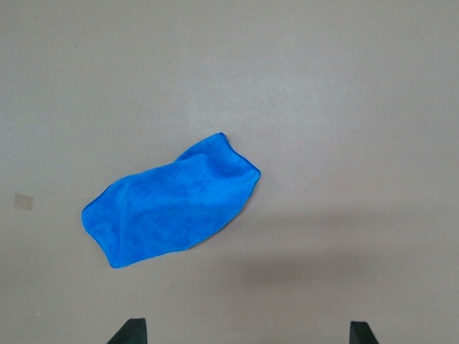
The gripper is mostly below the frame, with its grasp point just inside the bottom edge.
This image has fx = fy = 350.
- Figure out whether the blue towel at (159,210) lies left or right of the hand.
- Left.
